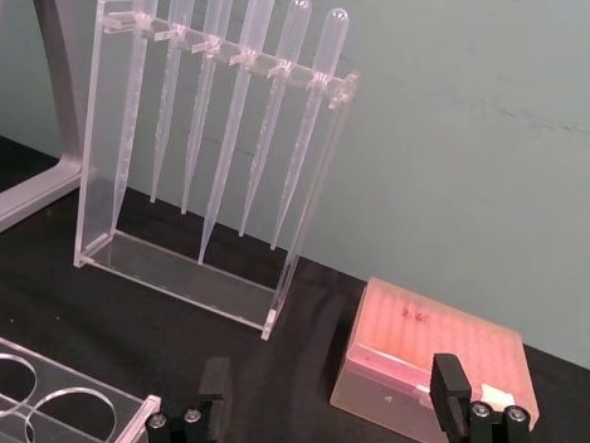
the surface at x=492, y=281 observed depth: 0.754 m
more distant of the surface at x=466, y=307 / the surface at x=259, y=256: the surface at x=466, y=307
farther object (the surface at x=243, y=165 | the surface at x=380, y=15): the surface at x=243, y=165
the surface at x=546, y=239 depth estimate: 0.699 m
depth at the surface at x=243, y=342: 0.363 m
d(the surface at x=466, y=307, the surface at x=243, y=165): 0.420 m
